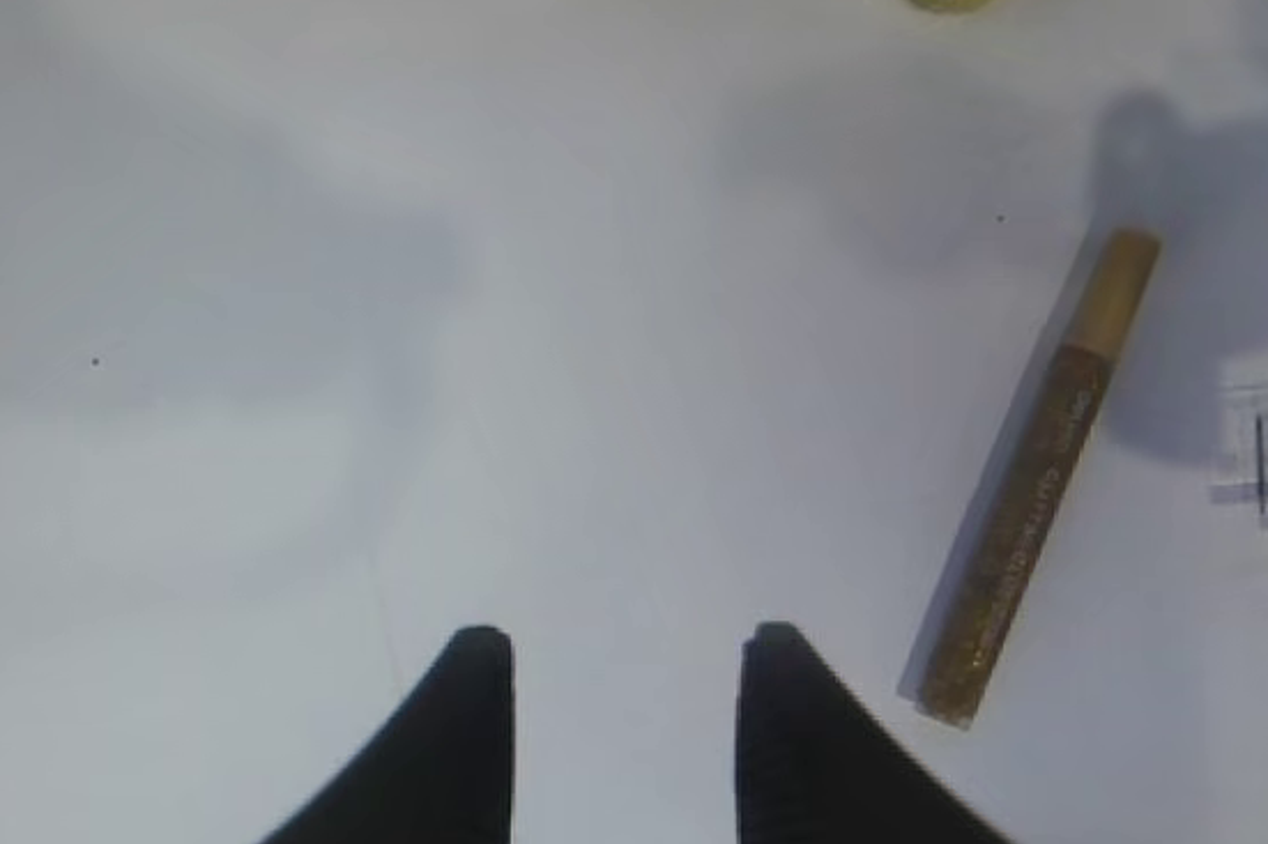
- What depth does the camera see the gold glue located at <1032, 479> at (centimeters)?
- Around 28 cm.
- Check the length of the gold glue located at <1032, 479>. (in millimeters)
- Around 129 mm.
